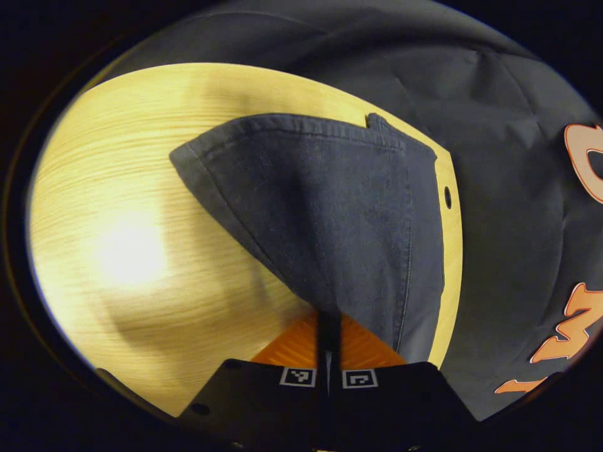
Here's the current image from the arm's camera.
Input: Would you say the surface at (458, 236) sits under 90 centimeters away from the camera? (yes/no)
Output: Yes
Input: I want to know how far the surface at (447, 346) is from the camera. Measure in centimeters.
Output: 48.3
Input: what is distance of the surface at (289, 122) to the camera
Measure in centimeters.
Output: 13.6
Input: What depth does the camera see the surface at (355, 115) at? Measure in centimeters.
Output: 19.3
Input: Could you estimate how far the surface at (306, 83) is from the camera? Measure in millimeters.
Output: 156
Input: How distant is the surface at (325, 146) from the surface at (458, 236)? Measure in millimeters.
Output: 512
